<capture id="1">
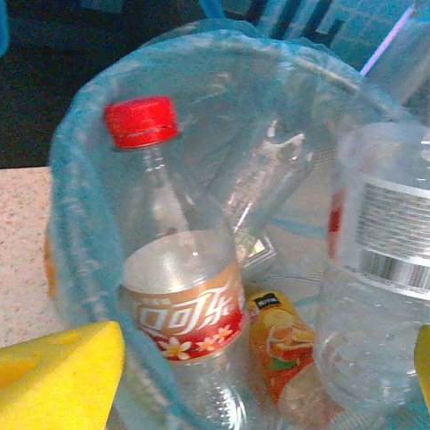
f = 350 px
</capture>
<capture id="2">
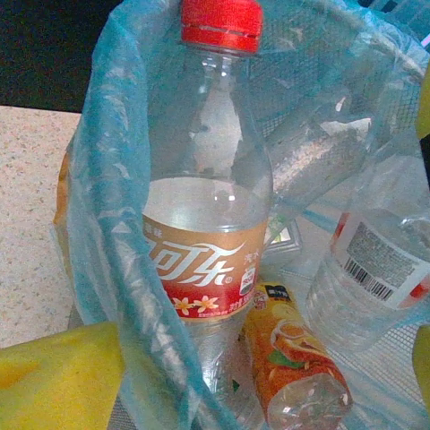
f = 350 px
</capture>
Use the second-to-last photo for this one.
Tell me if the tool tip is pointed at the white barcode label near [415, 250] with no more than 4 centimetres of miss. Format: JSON {"answer": false}
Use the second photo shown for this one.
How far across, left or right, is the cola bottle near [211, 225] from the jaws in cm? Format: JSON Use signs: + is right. {"right_cm": -2.3}
